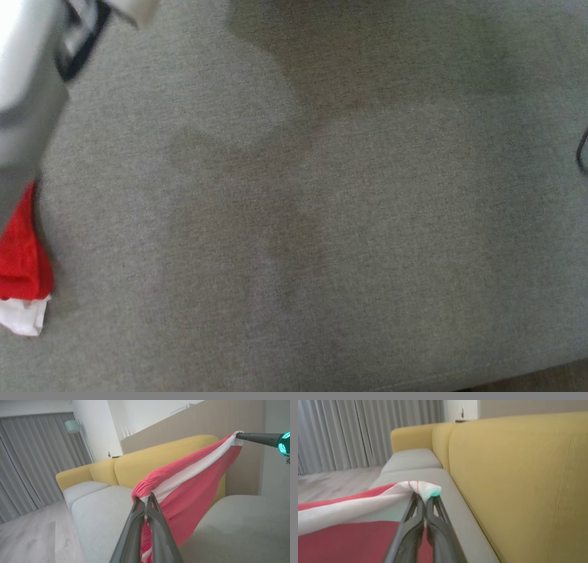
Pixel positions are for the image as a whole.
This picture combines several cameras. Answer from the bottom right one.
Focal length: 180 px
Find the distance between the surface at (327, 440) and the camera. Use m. 3.10 m
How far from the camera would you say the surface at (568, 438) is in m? 0.35 m
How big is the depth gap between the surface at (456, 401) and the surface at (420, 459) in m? 0.38 m
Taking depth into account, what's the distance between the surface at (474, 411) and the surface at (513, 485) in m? 1.32 m
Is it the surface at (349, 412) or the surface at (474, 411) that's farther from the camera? the surface at (349, 412)
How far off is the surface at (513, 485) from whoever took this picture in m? 0.47 m
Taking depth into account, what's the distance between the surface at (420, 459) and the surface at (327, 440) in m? 2.38 m
